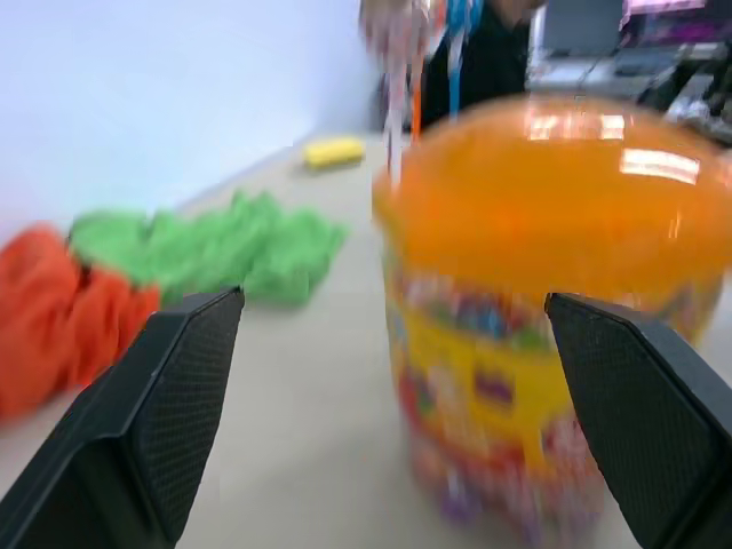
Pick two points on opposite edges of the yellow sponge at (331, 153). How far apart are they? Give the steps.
Physical size ≈ 10.4 cm
Edge pixels: (304, 158), (363, 148)
Size in pixels = √((363 − 304)² + (158 − 148)²) = 60 px
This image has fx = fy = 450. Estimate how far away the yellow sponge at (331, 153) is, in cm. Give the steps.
Depth = focal length × physical size / size in pixels = 450 × 10.4 / 60 = 78.0 cm
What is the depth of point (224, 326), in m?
0.089
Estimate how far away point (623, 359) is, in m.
0.074
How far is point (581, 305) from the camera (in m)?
0.090
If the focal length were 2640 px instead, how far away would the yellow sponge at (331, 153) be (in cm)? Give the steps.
Depth = focal length × physical size / size in pixels = 2640 × 10.4 / 60 = 457.6 cm
